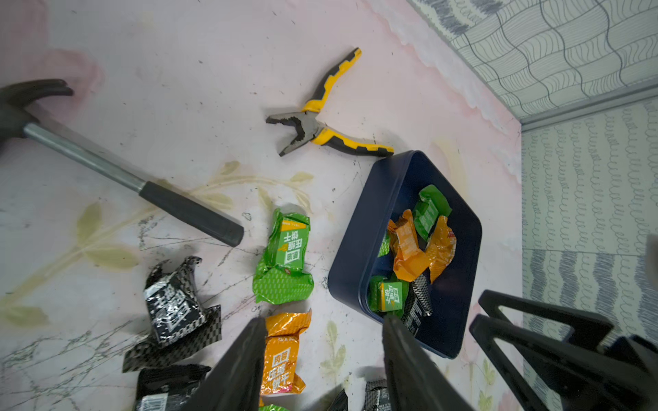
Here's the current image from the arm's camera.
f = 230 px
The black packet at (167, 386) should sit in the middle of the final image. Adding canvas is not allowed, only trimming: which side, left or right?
right
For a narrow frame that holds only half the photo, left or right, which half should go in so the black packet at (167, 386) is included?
left
